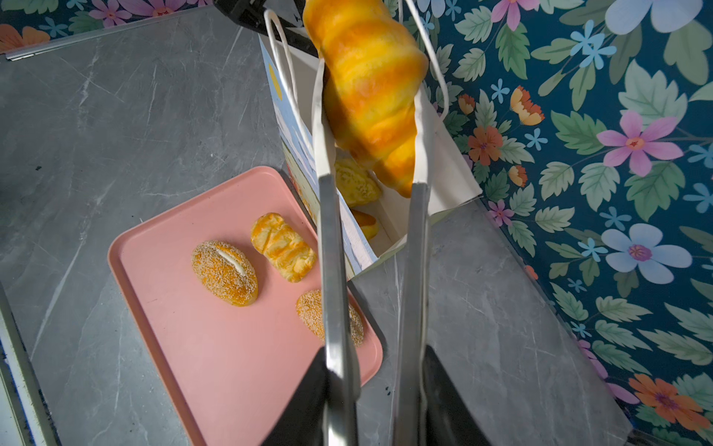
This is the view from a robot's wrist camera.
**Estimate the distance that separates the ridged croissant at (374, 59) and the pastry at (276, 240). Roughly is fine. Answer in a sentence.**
The distance from the ridged croissant at (374, 59) to the pastry at (276, 240) is 33 cm.

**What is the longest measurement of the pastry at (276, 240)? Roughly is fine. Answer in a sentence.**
In the real world, the longest dimension of the pastry at (276, 240) is about 11 cm.

